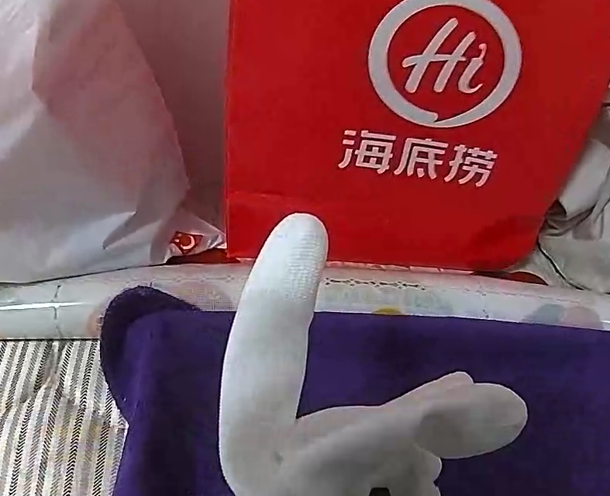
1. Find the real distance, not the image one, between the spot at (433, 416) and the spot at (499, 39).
approx. 21.3 cm
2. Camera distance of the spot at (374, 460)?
approx. 10.8 cm
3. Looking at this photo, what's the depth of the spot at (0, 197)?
approx. 20.0 cm
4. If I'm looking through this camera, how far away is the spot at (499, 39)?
approx. 23.0 cm
